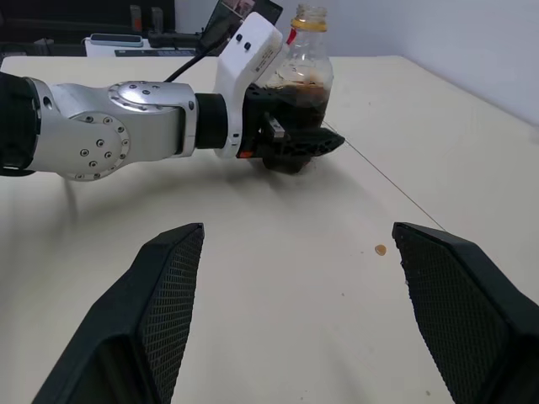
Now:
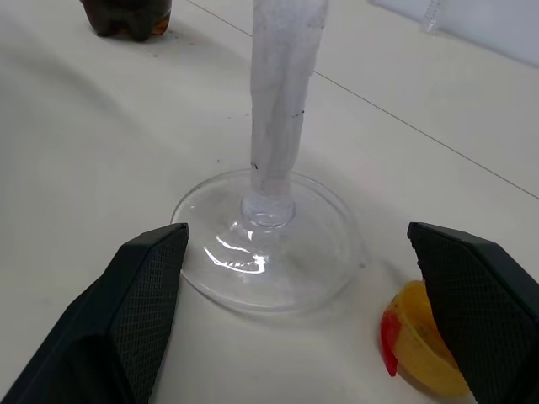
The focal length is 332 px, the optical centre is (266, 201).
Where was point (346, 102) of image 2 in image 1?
hidden
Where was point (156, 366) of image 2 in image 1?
on the gripper
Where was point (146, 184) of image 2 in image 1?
[317, 310]
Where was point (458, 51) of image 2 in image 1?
out of view
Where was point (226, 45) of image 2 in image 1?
[361, 177]
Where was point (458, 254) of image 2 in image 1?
on the gripper
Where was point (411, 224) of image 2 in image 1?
on the gripper
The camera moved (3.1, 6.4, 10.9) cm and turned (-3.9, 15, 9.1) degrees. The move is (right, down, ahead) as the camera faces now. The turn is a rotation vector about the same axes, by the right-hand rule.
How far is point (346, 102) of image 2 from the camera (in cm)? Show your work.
Match in image 1: hidden, so can't triangulate
Estimated depth ≈ 22.3 cm
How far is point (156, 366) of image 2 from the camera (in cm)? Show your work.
Match in image 1: it moves with the camera, so can't triangulate
Estimated depth ≈ 7.6 cm
